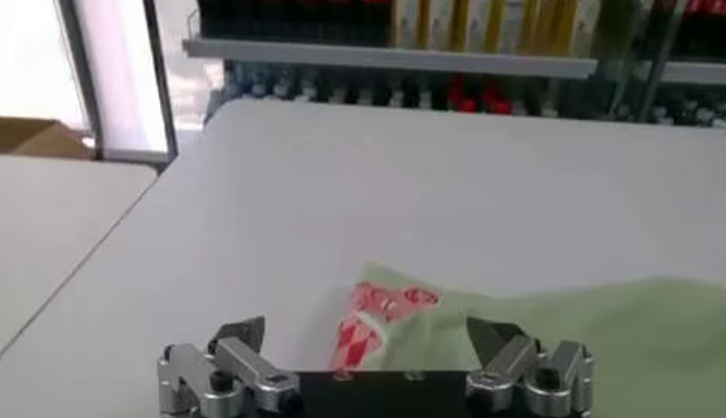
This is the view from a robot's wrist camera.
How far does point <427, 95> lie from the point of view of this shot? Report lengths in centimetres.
121.7 centimetres

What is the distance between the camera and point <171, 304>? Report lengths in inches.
12.0 inches

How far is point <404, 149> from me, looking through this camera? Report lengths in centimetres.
50.0 centimetres

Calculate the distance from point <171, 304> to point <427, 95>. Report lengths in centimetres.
101.1 centimetres

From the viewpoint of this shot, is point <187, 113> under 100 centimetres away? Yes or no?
No

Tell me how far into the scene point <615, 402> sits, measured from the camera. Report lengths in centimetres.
26.4 centimetres

